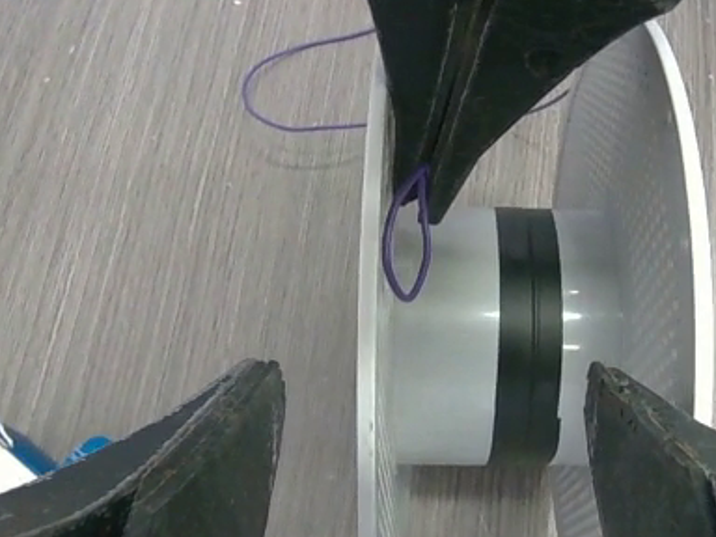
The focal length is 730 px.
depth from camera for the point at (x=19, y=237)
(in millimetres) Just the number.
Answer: 374
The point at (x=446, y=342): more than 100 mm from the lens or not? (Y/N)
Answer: Y
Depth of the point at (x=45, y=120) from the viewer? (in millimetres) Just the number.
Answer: 398
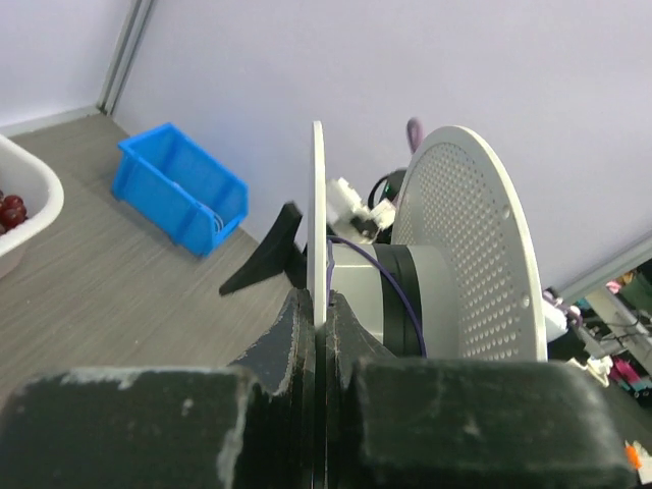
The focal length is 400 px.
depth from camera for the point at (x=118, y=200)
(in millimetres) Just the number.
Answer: 754
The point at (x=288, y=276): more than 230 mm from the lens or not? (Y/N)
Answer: Y
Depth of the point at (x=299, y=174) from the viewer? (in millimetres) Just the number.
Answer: 867
